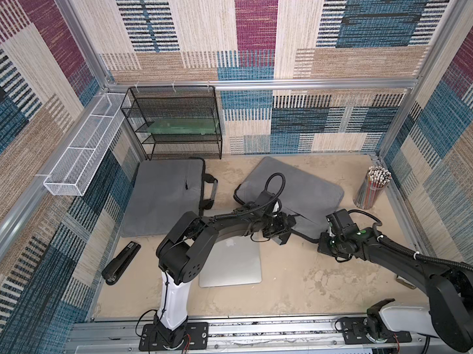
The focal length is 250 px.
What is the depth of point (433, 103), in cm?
90.8
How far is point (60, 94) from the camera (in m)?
0.735
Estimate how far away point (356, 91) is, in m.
1.017
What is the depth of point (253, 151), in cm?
125.8
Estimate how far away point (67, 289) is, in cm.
75.6
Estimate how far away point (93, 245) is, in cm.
86.5
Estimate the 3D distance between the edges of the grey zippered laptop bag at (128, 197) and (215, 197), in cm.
38.0
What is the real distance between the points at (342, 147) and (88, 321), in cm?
126.3
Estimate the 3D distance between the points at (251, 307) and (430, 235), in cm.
72.7
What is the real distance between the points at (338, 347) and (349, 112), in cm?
89.4
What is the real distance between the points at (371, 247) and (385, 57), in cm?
70.6
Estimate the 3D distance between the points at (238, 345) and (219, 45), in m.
0.967
